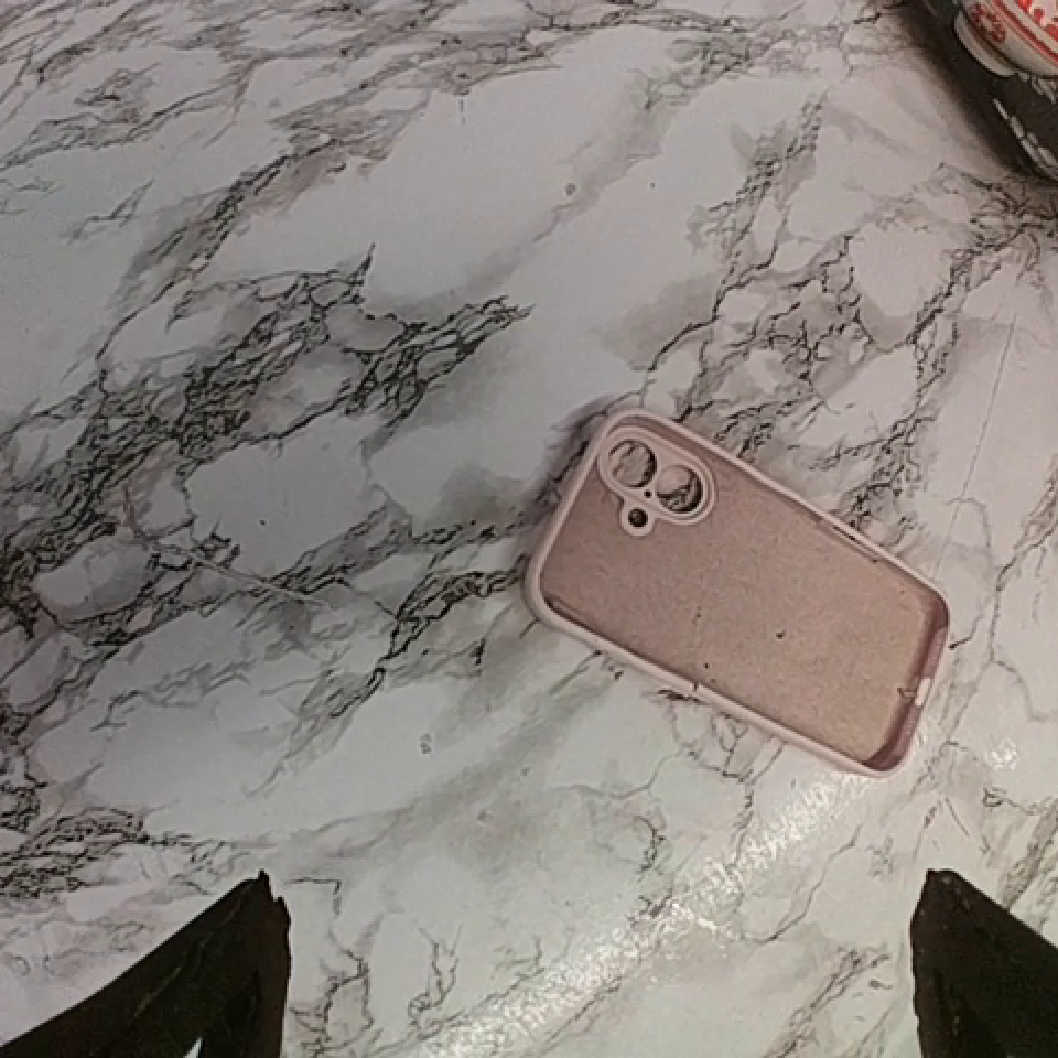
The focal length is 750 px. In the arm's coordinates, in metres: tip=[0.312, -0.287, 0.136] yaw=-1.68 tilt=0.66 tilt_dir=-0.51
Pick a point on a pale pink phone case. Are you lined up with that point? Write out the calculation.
Pale pink phone case: at (682, 563)
Going straight down, the gripper lands at: (477, 792)
Gap right in the image ≈ 0.067 m
Gap up in the image ≈ 0.072 m
Image right, in the arm's axes = (cos(yaw), sin(yaw)) = (cos(-1.68), sin(-1.68)) = (-0.109, -0.994)
Image up, in the arm's axes = (-sin(yaw), cos(yaw)) = (0.994, -0.109)
Move = gap right × image right + gap up × image up = 0.067 × (-0.109, -0.994) + 0.072 × (0.994, -0.109) = (0.064, -0.074) m
Goal = tip + move = (0.312, -0.287) + (0.064, -0.074) = (0.376, -0.361) m
Length of the move = √(0.064² + (-0.074)²) = 0.098 m
Lined up (within 0.02 m)? 0.098 ≥ 0.02, so no
